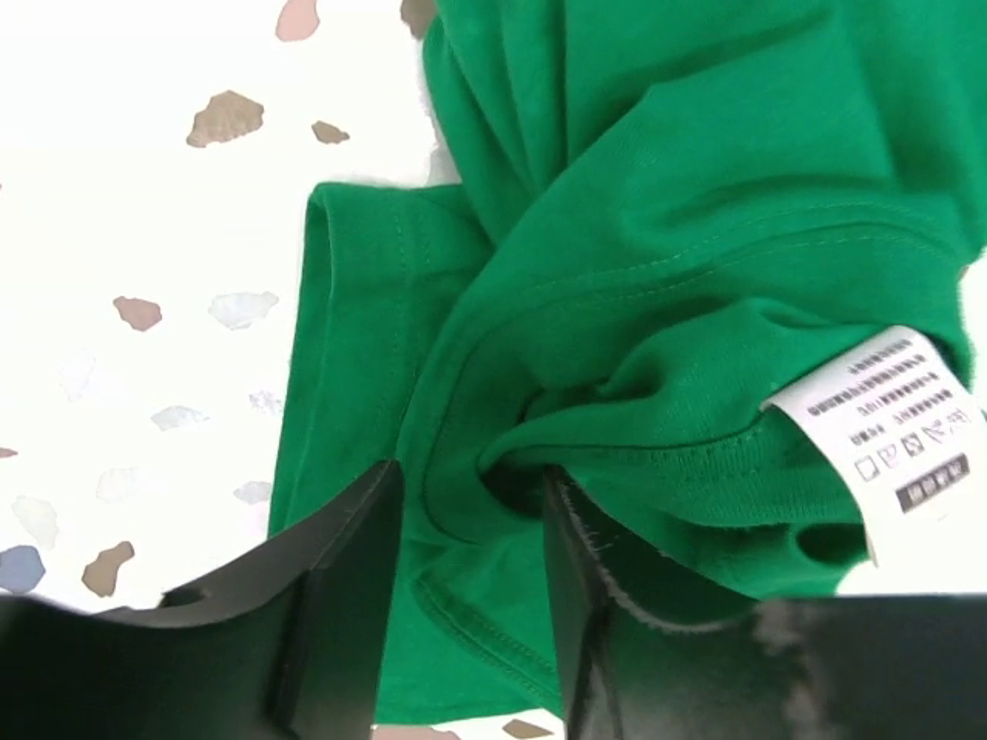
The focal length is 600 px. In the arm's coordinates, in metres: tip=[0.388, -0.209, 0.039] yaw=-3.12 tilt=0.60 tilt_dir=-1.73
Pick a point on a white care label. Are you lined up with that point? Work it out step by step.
White care label: pixel (902, 432)
Where the gripper would land if it went straight down: (470, 474)
Error right in the image ≈ 0.061 m
Error up in the image ≈ 0.031 m
Image right, in the arm's axes = (cos(yaw), sin(yaw)) = (cos(-3.12), sin(-3.12)) = (-1.000, -0.022)
Image up, in the arm's axes = (-sin(yaw), cos(yaw)) = (0.022, -1.000)
Move = error right * image right + error up * image up = 0.061 * (-1.000, -0.022) + 0.031 * (0.022, -1.000) = (-0.060, -0.032) m
Goal = tip + move = (0.388, -0.209) + (-0.060, -0.032) = (0.328, -0.241) m
Distance to move = sqrt((-0.060)^2 + (-0.032)^2) = 0.068 m
Lined up (within 0.02 m)? 0.068 >= 0.02, so no
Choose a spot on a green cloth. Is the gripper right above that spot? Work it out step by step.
Green cloth: pixel (663, 201)
Where the gripper would land if it went straight down: (470, 474)
Error right in the image ≈ 0.030 m
Error up in the image ≈ 0.064 m
Image right, in the arm's axes = (cos(yaw), sin(yaw)) = (cos(-3.12), sin(-3.12)) = (-1.000, -0.022)
Image up, in the arm's axes = (-sin(yaw), cos(yaw)) = (0.022, -1.000)
Move = error right * image right + error up * image up = 0.030 * (-1.000, -0.022) + 0.064 * (0.022, -1.000) = (-0.029, -0.065) m
Goal = tip + move = (0.388, -0.209) + (-0.029, -0.065) = (0.359, -0.274) m
Distance to move = sqrt((-0.029)^2 + (-0.065)^2) = 0.071 m
Lined up (within 0.02 m)? 0.071 >= 0.02, so no
